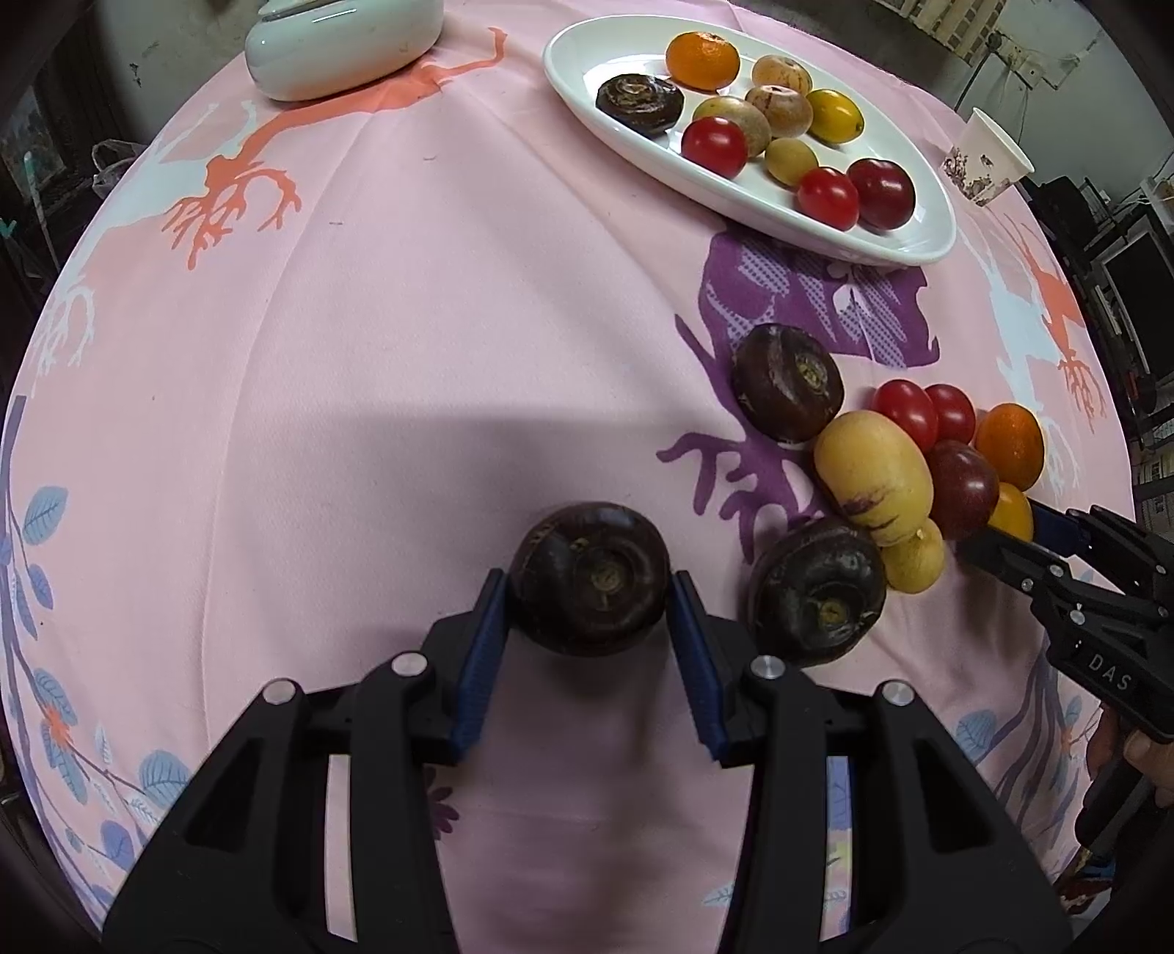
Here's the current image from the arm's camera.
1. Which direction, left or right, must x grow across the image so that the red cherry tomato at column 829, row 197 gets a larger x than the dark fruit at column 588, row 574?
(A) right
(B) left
A
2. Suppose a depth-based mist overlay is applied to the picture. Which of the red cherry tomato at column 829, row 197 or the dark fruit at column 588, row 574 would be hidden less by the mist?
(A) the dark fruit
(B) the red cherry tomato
A
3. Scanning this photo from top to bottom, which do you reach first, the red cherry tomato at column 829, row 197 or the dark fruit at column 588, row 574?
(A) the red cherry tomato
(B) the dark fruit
A
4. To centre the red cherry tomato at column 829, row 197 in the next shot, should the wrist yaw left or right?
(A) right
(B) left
A
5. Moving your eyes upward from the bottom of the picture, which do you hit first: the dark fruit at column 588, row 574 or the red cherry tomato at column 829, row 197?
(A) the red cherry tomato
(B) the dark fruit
B
